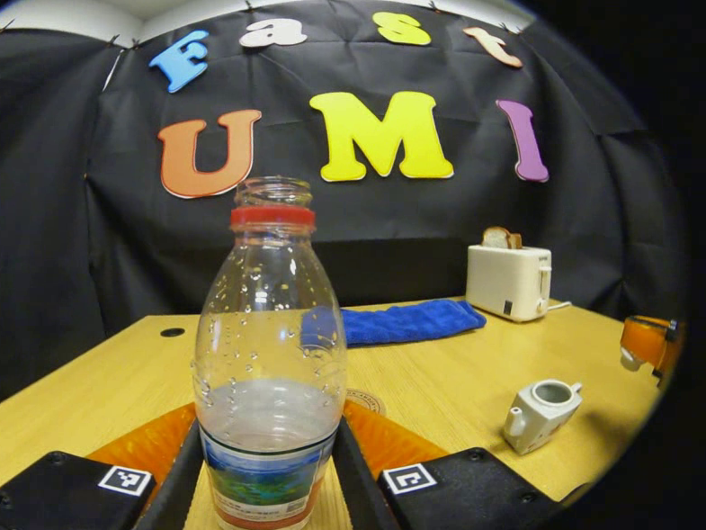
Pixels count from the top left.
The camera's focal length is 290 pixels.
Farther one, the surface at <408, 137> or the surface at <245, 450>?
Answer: surface at <408, 137>
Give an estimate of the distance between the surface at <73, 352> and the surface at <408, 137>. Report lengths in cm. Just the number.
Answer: 107.4
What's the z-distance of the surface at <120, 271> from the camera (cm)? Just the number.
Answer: 57.5
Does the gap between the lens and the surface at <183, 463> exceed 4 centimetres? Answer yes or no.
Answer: yes
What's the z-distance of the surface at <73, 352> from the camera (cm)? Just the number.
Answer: 42.2
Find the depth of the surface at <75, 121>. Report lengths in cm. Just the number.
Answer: 43.4
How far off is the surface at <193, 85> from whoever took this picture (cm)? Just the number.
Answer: 59.7
